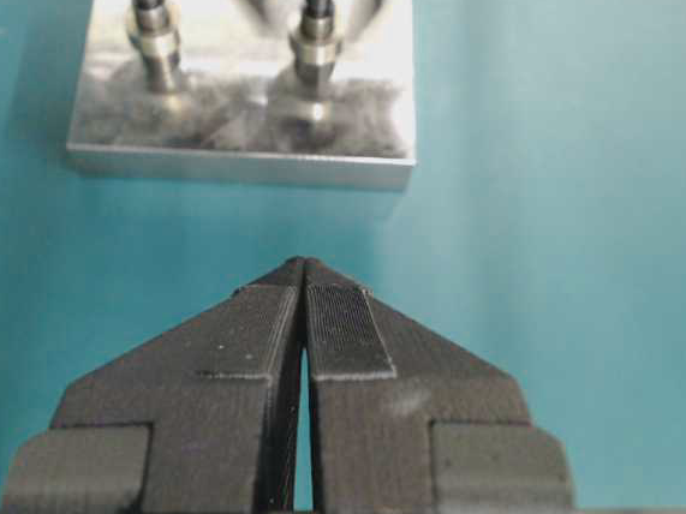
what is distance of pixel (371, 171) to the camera ~12 in
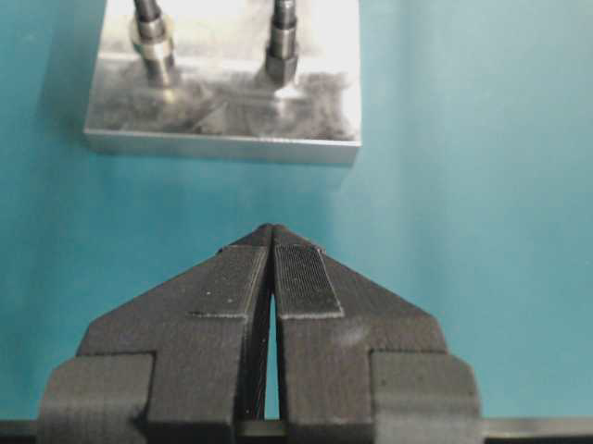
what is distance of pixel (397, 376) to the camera ~3 in
